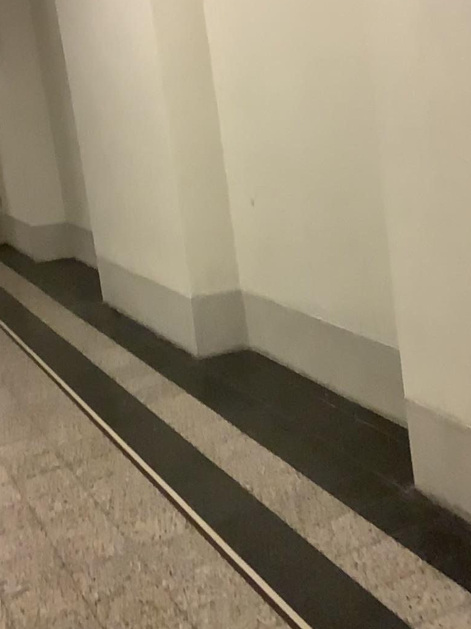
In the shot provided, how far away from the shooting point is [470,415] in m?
2.79

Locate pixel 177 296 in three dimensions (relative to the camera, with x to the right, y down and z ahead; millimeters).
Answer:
(-284, -90, 4802)

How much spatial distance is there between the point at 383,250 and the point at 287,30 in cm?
100

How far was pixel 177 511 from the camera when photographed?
3206 millimetres

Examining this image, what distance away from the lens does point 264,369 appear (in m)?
4.52

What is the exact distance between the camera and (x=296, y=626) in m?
2.51

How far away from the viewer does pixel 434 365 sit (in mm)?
2903

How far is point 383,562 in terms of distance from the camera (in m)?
2.74

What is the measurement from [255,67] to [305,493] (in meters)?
1.86

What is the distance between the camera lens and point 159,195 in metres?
4.74

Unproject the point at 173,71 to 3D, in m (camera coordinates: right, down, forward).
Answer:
(-0.29, -1.14, 4.51)

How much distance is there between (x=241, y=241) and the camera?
4.63 metres

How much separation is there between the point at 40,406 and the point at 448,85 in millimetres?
2569

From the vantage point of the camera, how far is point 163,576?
283cm

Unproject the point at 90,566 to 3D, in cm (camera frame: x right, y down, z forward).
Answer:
(-42, 73, 294)
